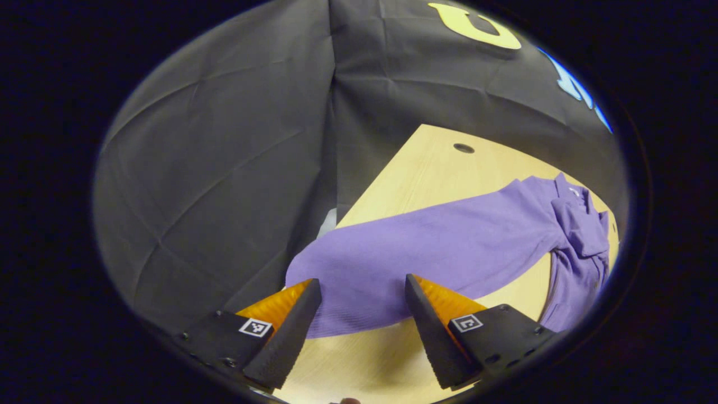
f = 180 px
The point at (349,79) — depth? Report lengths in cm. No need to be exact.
~62 cm
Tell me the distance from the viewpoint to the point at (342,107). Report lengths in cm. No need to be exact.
~73 cm
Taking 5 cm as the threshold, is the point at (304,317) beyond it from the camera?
yes
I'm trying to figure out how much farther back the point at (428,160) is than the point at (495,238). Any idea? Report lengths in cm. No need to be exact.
~16 cm
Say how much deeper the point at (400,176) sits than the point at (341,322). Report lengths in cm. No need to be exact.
~17 cm
